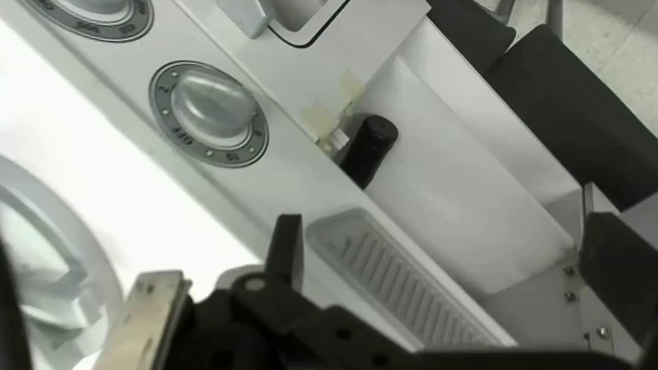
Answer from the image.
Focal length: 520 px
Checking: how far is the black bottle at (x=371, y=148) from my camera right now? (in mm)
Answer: Around 435 mm.
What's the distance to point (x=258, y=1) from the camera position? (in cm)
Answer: Around 27.4 cm.
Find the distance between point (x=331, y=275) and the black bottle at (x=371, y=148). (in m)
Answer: Around 0.228 m.
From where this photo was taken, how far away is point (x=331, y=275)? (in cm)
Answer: Around 22.1 cm.
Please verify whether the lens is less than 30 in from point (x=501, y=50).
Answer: Yes.
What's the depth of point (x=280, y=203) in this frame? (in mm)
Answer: Around 226 mm.
